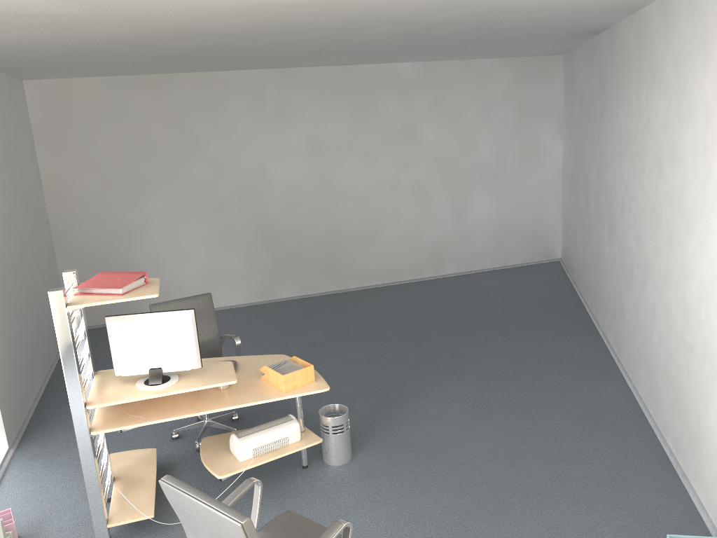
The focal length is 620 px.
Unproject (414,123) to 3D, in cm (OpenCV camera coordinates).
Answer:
(76, -197, 841)

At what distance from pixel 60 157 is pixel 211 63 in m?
2.24

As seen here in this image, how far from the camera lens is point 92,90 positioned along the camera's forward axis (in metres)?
7.22

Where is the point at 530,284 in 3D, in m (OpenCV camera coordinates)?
(2.31, 0.21, 8.33)

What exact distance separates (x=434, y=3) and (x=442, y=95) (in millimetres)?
4736

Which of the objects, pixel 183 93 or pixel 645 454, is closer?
pixel 645 454

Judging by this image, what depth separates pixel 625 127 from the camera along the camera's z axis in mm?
5272

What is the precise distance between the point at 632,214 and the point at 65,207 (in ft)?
20.3

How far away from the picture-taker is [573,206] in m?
8.17

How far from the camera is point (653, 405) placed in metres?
4.60

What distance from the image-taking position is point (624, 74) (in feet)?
17.3

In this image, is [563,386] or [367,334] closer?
[563,386]

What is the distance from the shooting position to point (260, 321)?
7.59 m

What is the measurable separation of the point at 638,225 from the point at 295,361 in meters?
2.92

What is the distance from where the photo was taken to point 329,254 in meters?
8.46

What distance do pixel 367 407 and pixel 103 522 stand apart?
2.22 m

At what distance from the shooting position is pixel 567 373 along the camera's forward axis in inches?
218

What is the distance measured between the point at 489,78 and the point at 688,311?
559 centimetres

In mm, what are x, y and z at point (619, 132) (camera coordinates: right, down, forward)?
(2313, -1208, 5507)

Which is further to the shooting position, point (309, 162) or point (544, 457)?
point (309, 162)

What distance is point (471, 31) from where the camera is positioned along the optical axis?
5.38m

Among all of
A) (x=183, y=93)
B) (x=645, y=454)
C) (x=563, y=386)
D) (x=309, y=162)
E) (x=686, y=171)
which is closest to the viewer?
(x=686, y=171)

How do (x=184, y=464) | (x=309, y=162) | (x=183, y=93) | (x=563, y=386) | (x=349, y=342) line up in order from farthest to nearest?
(x=309, y=162) → (x=183, y=93) → (x=349, y=342) → (x=563, y=386) → (x=184, y=464)
